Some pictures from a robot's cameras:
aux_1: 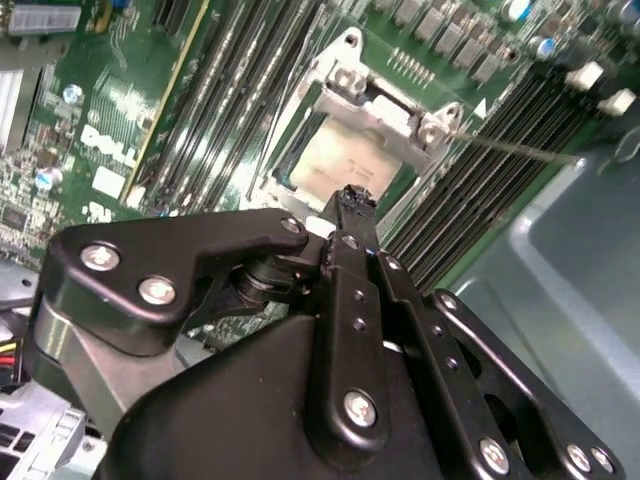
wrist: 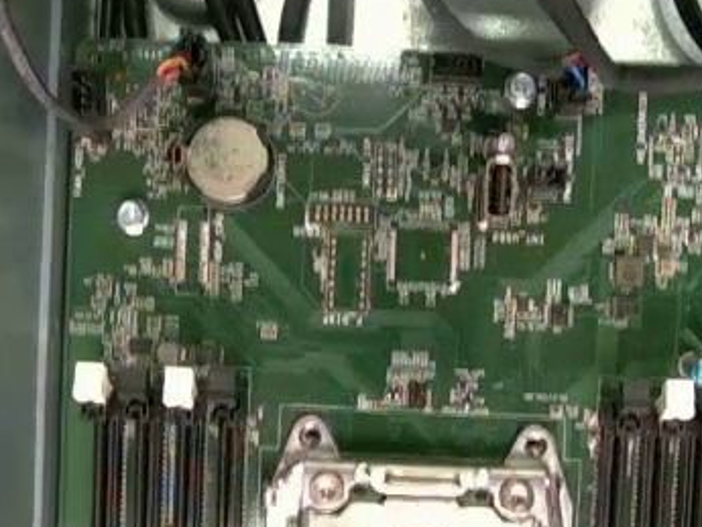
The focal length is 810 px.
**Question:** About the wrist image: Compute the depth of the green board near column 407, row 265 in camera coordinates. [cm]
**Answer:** approx. 20.0cm

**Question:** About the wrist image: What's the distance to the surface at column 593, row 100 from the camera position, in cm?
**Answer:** approx. 20.1cm

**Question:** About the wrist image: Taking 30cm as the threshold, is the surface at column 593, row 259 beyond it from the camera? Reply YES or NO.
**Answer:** NO

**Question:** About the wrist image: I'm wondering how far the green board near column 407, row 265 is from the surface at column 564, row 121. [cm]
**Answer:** approx. 5.3cm

